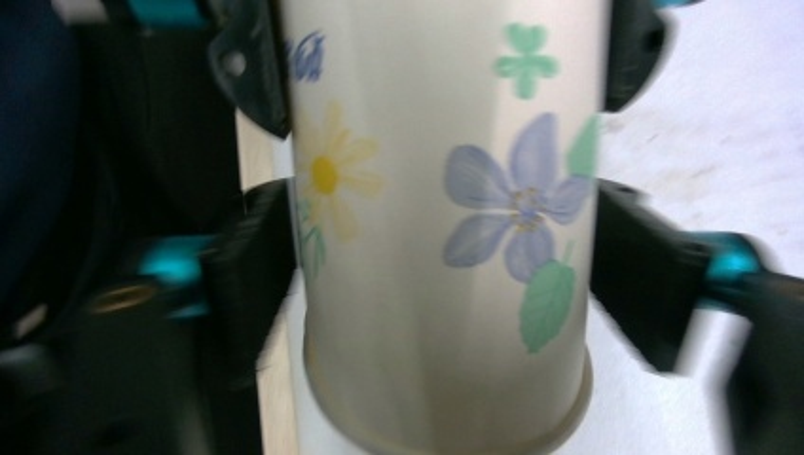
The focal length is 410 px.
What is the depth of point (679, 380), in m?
0.174
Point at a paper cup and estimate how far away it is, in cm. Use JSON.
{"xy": [448, 88], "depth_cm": 6.4}
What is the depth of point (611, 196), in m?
0.095
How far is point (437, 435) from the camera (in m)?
0.083
